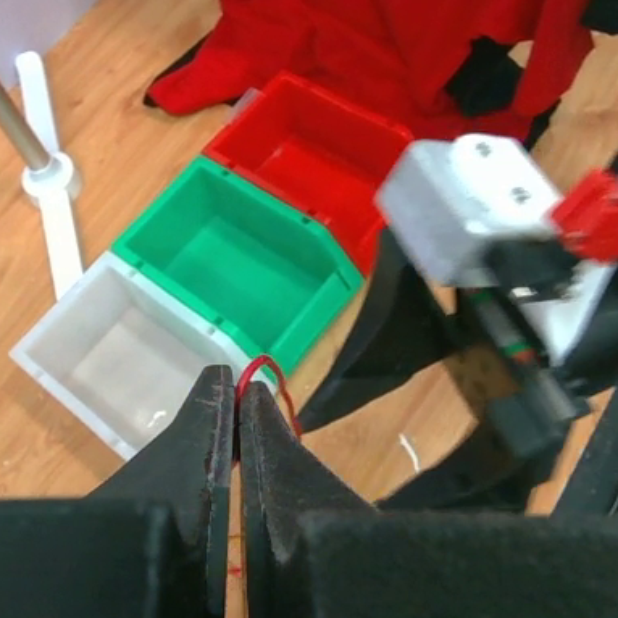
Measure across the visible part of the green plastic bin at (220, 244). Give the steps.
Real span: about 18.5 cm
Edge pixels: (160, 195), (330, 323)
Apparent span = sqrt((330 - 160)^2 + (323 - 195)^2) = 213 px
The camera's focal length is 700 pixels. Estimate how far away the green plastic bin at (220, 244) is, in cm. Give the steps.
Depth = focal length * real span / apparent span = 700 * 18.5 / 213 = 60.8 cm
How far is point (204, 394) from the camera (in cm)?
12.5
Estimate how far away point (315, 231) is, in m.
0.573
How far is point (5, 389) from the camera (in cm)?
64.1
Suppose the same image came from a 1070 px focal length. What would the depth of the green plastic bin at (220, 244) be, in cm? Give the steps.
Depth = focal length * real span / apparent span = 1070 * 18.5 / 213 = 92.9 cm
